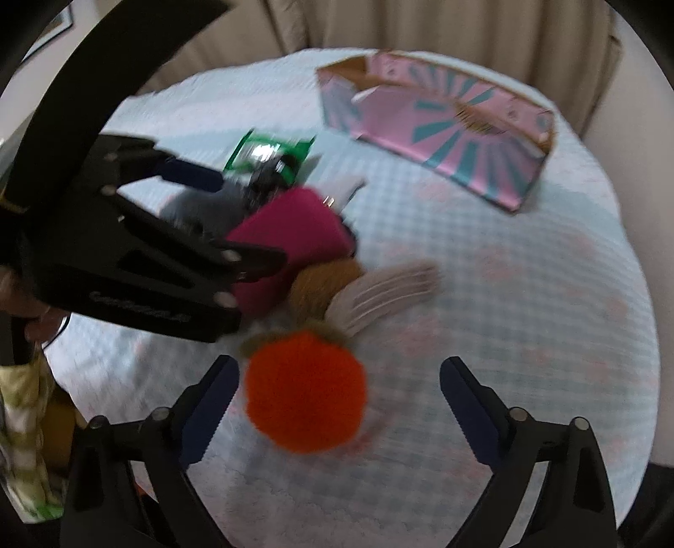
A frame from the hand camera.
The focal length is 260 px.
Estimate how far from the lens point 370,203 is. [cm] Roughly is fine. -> roughly 26 cm
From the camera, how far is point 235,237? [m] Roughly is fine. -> roughly 0.16 m
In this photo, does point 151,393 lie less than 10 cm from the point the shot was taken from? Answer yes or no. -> no
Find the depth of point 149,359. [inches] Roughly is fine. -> roughly 8 in
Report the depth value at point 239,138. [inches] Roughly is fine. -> roughly 14 in
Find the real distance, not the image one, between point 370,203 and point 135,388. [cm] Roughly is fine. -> roughly 32 cm
